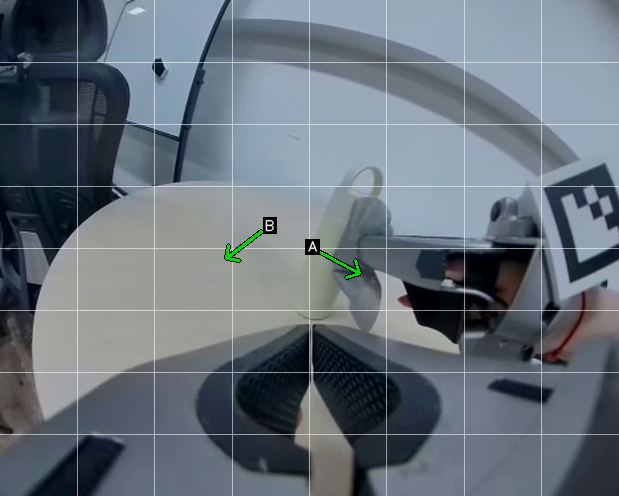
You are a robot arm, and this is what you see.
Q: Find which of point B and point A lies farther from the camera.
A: point B
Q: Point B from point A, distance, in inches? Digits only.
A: 8.9
